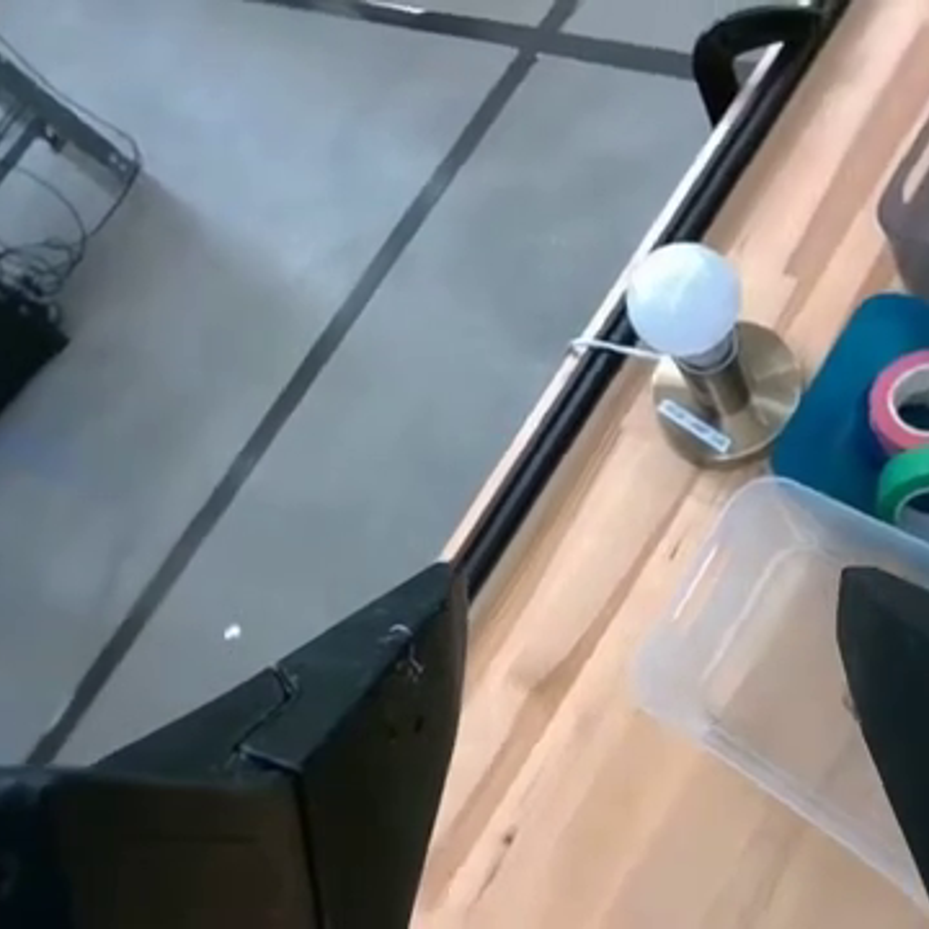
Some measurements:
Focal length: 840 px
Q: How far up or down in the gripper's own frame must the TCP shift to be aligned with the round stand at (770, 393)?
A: down 0.077 m
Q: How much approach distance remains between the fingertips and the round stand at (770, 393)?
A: roughly 0.411 m
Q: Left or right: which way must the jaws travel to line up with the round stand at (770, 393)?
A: right
